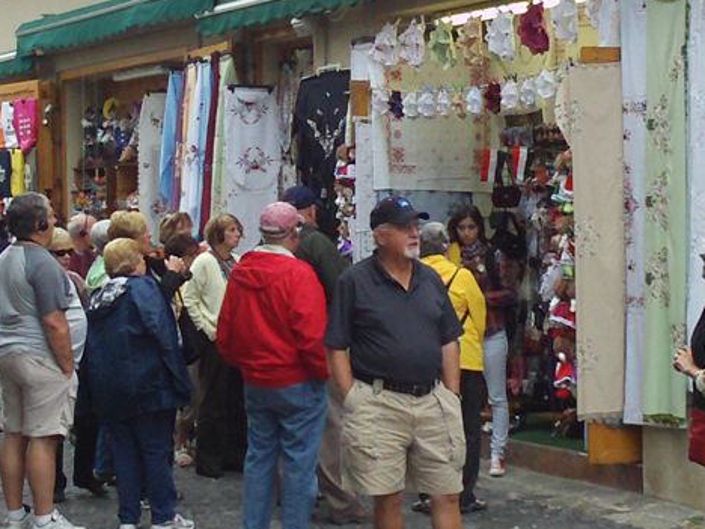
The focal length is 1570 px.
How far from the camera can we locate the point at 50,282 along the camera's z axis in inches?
330

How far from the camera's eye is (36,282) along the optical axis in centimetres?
837

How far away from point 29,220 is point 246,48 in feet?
18.0

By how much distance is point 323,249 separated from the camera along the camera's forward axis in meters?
9.32

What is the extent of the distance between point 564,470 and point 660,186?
212 centimetres

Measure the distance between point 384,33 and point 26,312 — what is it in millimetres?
3929

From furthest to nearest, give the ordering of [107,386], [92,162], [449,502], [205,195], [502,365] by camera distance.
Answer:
[92,162]
[205,195]
[502,365]
[107,386]
[449,502]

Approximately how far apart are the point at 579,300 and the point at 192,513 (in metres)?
2.70

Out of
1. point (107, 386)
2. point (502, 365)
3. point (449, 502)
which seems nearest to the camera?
point (449, 502)

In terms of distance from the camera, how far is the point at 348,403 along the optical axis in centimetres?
709

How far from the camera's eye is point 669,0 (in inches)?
361

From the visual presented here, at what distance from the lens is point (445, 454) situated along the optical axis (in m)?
7.00

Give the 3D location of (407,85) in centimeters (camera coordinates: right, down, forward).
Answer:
(40, -130, 1134)

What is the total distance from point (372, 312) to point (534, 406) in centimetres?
466

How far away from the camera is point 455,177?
38.3ft

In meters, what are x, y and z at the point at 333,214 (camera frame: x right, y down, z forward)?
(-0.15, -0.39, 12.14)

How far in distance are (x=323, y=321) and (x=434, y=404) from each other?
1.06 metres

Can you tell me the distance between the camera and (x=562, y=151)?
36.0ft

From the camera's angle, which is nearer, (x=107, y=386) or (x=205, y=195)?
(x=107, y=386)

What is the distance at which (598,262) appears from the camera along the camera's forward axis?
9.59m

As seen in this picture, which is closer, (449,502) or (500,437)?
(449,502)

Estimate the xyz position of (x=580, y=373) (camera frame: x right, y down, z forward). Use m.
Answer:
(1.40, 0.67, 9.66)

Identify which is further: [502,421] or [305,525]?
[502,421]
